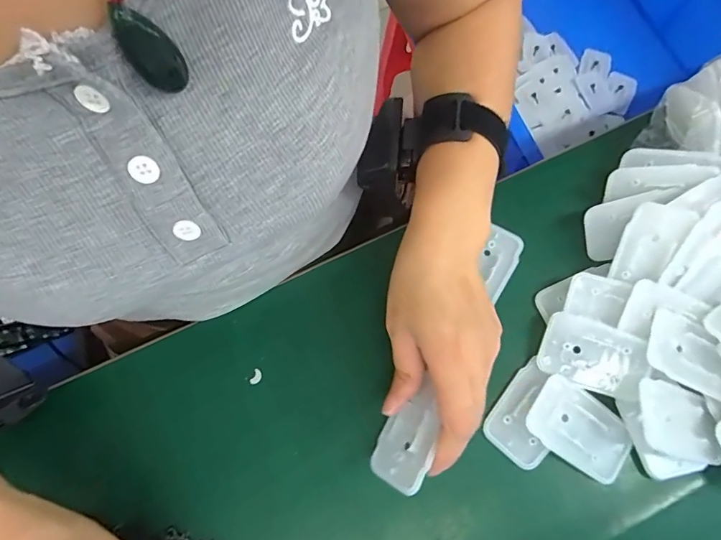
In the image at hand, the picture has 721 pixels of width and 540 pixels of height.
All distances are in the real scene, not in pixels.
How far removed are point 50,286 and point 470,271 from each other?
21.3cm

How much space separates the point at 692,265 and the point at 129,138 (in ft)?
1.131

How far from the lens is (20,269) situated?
184 mm

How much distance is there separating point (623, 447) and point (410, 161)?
23.6 centimetres

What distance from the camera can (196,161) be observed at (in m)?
0.184

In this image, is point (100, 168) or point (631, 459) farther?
point (631, 459)

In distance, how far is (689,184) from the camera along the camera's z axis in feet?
0.996

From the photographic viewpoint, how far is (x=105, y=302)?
8.07 inches

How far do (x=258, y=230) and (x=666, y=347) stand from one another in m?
0.274

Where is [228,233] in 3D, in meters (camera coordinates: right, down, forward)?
(-0.063, -0.017, 0.207)

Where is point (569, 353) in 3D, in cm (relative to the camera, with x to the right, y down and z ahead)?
(14.4, 5.8, 30.1)

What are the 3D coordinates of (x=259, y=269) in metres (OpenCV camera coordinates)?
(-0.070, 0.000, 0.304)

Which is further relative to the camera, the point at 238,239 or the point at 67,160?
the point at 238,239

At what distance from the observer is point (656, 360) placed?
0.940ft

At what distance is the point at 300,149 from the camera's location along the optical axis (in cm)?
20.0

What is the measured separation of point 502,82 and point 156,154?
0.773ft

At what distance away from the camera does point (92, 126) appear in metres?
0.161

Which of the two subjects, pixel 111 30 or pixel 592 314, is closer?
pixel 111 30

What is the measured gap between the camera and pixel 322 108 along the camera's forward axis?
200 mm

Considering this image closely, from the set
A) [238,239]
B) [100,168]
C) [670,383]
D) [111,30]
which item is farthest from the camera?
[670,383]

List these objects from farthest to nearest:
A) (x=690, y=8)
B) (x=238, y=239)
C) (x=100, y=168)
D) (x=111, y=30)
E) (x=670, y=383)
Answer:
(x=690, y=8) > (x=670, y=383) > (x=238, y=239) > (x=100, y=168) > (x=111, y=30)

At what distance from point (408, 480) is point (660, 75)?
74.2 cm

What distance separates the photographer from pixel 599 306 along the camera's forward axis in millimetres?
304
